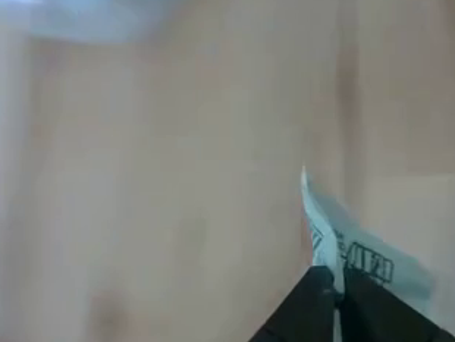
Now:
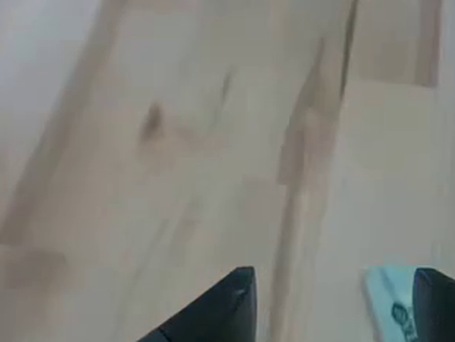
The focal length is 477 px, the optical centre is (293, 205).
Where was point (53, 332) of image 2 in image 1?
out of view
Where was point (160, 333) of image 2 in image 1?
on the gripper
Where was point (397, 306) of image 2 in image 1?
out of view
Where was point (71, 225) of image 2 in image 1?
out of view
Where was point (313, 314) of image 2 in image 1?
out of view
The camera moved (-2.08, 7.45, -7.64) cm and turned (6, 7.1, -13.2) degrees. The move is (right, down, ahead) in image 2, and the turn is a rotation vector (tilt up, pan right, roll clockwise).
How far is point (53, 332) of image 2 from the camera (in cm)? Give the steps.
Match in image 1: out of view, so can't triangulate
Estimated depth ≈ 17.8 cm
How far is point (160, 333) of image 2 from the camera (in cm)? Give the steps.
Match in image 1: it moves with the camera, so can't triangulate
Estimated depth ≈ 7.2 cm
